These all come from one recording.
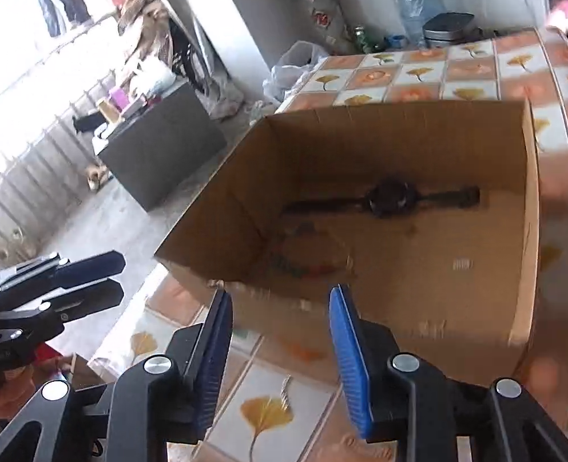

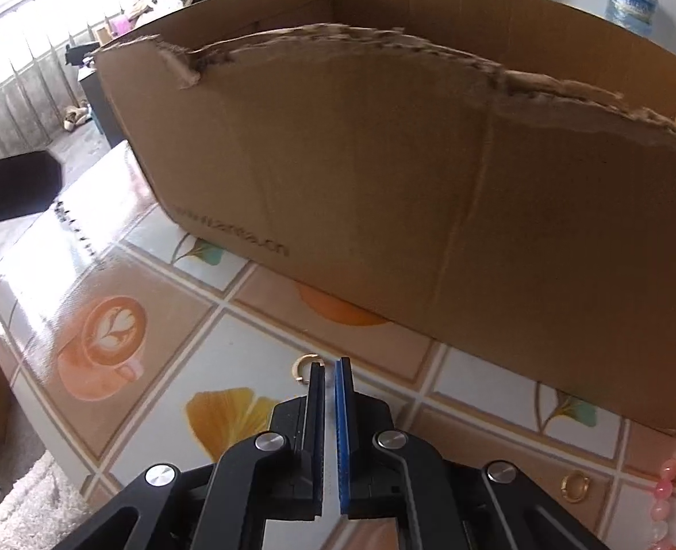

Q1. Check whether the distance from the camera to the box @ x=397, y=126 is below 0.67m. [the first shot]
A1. yes

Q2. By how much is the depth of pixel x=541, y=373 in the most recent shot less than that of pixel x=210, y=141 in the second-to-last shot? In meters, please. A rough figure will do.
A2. 1.6m

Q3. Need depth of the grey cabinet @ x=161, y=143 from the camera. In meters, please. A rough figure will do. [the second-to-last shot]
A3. 1.6m

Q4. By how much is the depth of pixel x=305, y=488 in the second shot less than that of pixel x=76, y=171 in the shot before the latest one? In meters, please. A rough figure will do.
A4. 2.2m

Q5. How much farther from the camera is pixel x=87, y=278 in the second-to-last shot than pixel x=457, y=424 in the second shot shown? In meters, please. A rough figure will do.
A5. 0.1m

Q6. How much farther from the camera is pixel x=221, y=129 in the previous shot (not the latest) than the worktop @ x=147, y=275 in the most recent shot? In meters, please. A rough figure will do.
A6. 1.8m

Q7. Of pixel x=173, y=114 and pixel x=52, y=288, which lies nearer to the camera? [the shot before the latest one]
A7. pixel x=52, y=288

